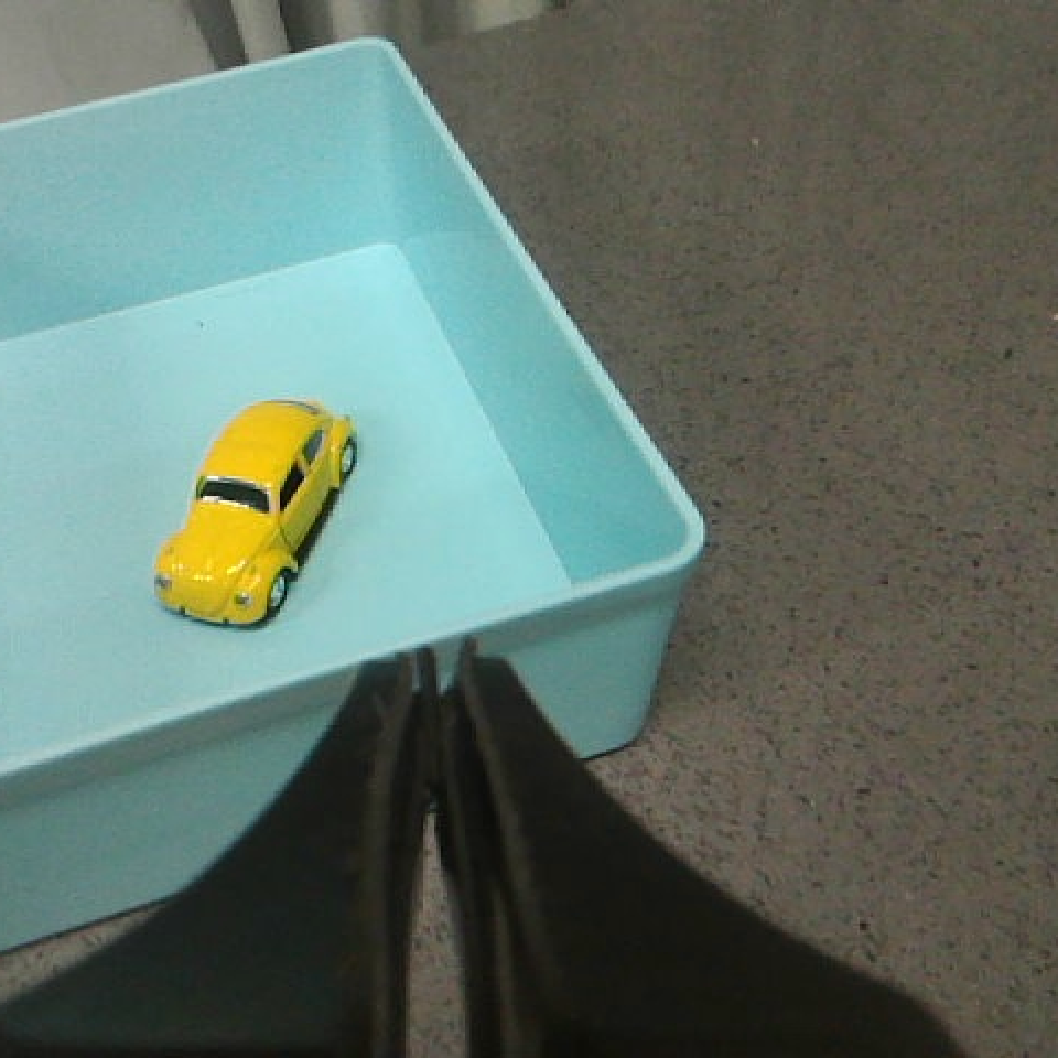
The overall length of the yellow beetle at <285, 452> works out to 92mm.
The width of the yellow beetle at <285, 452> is 44mm.
